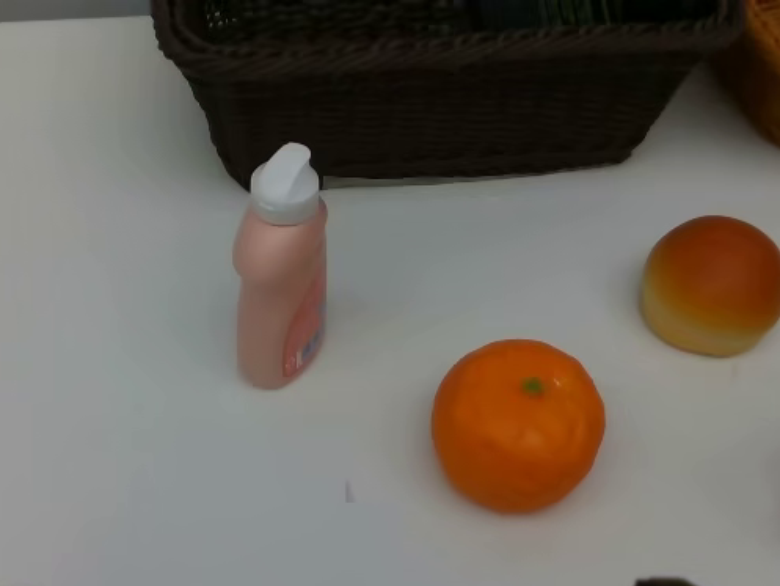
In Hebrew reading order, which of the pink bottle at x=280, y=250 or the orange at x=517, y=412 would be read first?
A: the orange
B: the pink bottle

A

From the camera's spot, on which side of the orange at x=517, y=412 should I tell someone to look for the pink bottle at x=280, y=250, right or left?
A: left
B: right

A

